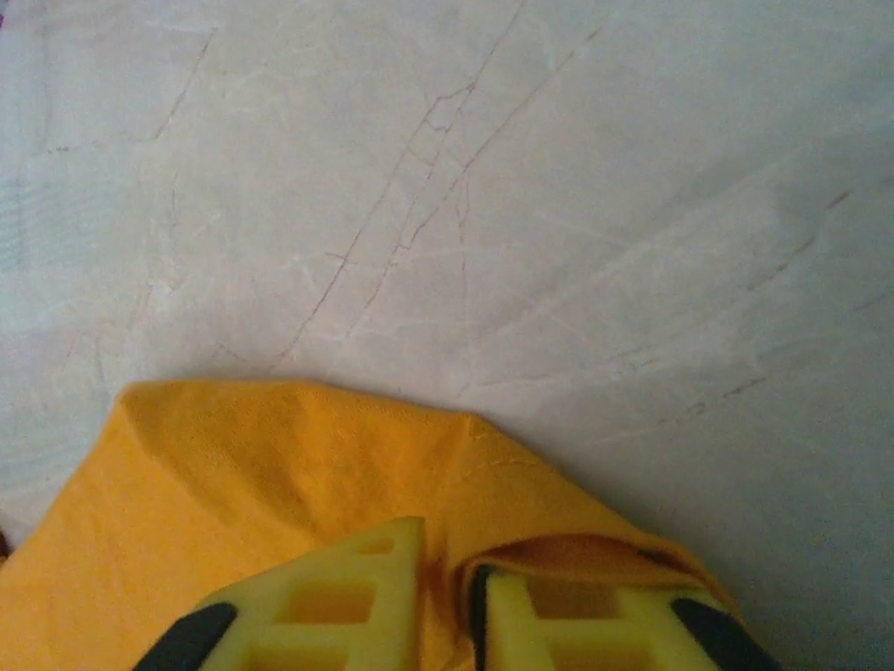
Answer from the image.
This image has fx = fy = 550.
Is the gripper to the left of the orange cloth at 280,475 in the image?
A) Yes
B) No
B)
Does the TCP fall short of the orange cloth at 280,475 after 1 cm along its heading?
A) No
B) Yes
B)
